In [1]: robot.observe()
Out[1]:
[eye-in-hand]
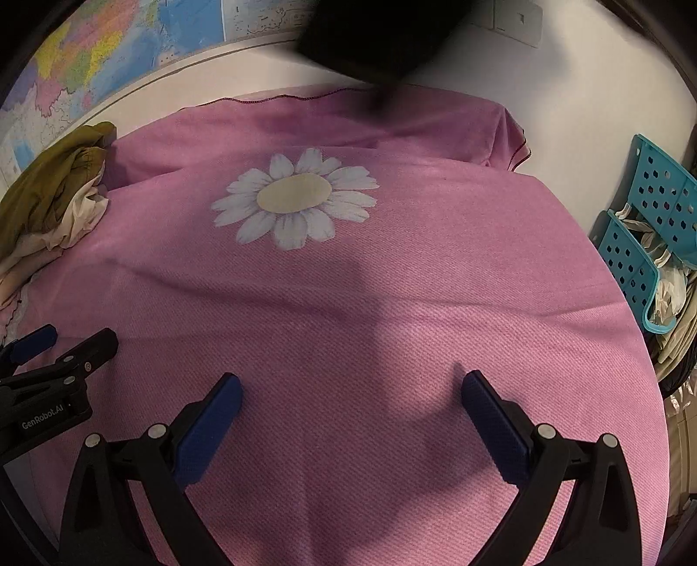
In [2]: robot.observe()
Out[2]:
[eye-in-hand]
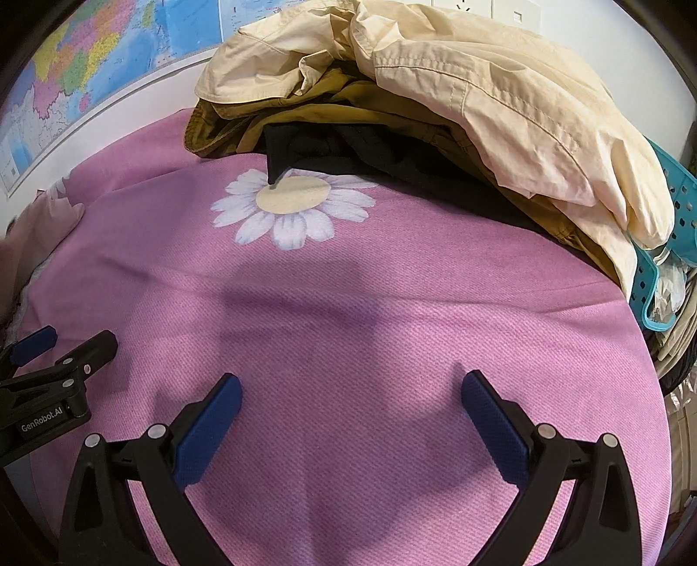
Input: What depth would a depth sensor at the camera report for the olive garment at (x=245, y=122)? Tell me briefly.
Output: About 21.1 cm.
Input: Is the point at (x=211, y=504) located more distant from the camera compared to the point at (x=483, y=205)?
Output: no
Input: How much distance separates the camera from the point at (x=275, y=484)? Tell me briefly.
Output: The point at (x=275, y=484) sits about 8.5 cm away.
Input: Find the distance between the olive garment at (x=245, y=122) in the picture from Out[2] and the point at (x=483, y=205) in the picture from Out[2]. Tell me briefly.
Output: Roughly 23.8 cm in a straight line.
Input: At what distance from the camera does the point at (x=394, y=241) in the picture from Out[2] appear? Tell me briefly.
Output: Close to 16.3 cm.
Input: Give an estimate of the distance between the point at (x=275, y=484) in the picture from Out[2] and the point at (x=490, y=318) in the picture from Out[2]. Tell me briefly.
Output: roughly 12.5 cm
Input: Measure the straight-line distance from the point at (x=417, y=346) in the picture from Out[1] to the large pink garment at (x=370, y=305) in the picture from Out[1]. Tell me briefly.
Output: Just about 3.0 cm.
